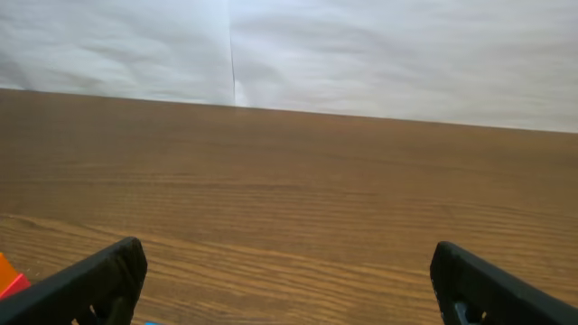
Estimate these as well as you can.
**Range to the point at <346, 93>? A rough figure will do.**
608 mm.

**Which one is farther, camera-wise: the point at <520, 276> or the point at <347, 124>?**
The point at <347, 124>.

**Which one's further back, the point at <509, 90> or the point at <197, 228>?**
The point at <509, 90>.

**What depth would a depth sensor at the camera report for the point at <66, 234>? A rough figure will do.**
336 mm.

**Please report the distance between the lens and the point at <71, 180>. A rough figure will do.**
424 mm.

